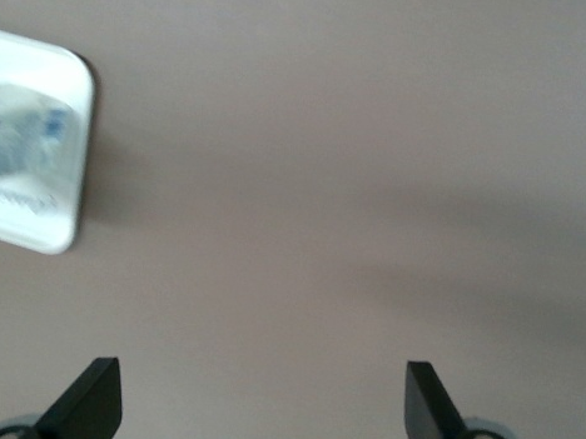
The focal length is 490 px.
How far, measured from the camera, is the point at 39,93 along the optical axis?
1.607 ft

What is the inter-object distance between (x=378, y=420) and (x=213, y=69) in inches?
16.44

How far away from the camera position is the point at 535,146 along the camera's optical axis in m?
0.436

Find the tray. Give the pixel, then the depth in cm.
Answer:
(34, 83), 48.7 cm

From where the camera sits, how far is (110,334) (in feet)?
1.882

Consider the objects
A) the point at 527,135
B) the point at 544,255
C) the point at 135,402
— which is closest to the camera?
the point at 527,135

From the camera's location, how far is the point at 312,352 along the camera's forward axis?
537 mm

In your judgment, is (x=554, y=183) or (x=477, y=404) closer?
(x=554, y=183)

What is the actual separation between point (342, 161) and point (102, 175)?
0.837 feet

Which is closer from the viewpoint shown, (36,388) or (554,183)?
(554,183)

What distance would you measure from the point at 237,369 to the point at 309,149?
267 mm

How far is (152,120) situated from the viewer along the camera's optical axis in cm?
48.8

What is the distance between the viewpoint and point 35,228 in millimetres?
540

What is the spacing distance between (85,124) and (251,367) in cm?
31.7

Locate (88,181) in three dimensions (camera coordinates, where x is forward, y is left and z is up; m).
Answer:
(0.520, 0.219, 0.041)

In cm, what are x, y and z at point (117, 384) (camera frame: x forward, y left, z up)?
(15.2, 5.4, -5.1)

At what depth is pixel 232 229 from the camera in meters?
0.509

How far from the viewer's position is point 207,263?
20.69 inches
